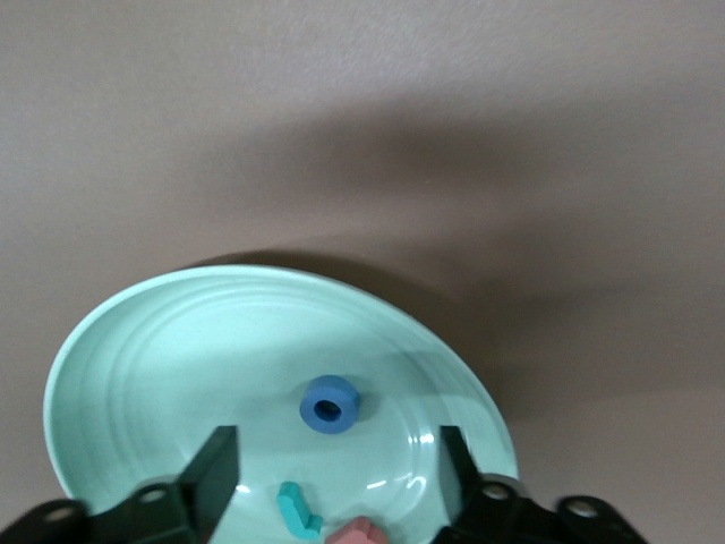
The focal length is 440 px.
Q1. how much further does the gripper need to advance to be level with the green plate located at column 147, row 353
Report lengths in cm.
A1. 2.4

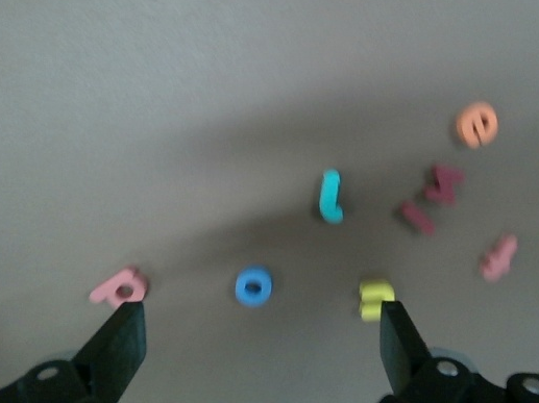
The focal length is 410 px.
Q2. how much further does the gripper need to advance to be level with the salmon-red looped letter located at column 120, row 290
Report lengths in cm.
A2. 10.2

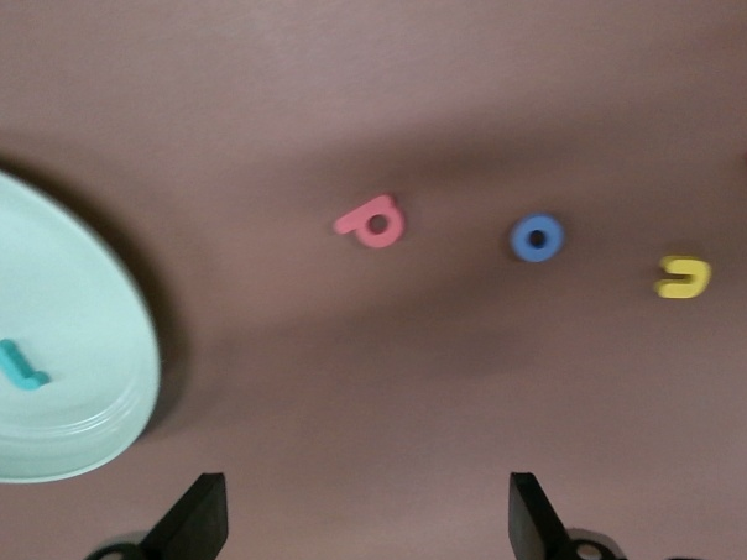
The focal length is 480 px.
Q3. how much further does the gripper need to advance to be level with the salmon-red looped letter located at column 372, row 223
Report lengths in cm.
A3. 9.7

